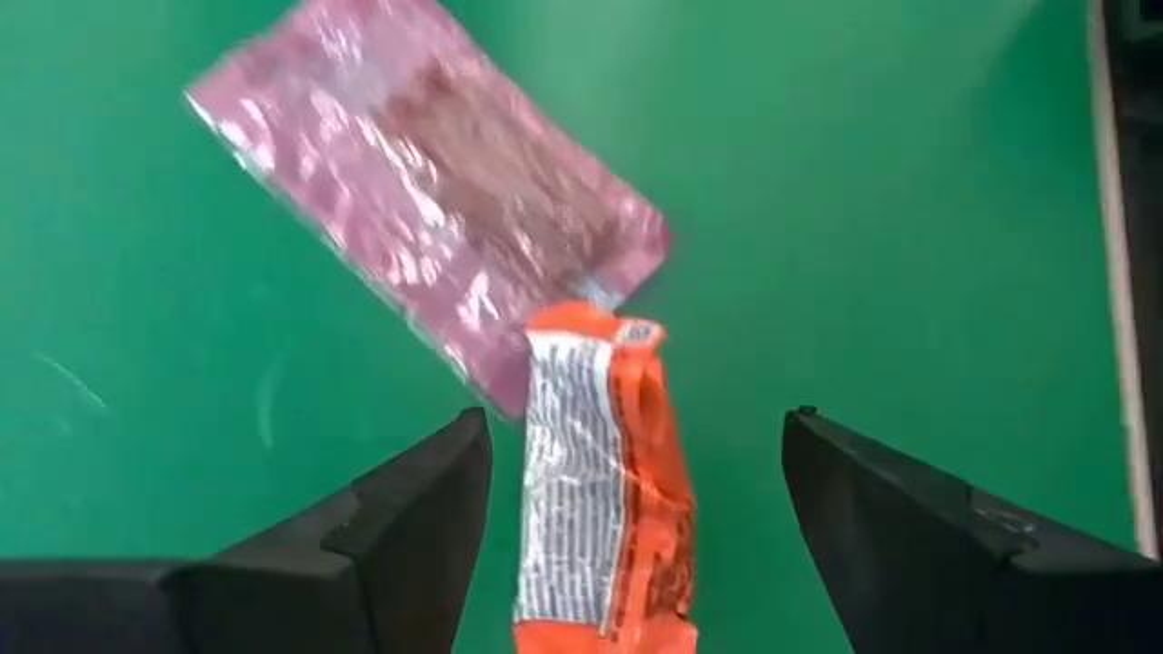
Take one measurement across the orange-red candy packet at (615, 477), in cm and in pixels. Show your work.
Real span ≈ 3.6 cm
Edge pixels: (524, 477), (687, 477)
Span in pixels = 687 − 524 = 163 px
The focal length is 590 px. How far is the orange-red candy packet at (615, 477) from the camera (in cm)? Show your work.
Depth = focal length × real span ÷ span in pixels = 590 × 3.6 ÷ 163 = 13.0 cm
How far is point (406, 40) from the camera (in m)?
0.153
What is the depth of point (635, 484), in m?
0.122
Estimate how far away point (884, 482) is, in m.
0.076
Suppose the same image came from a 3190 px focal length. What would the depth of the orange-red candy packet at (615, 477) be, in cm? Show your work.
Depth = focal length × real span ÷ span in pixels = 3190 × 3.6 ÷ 163 = 70.5 cm
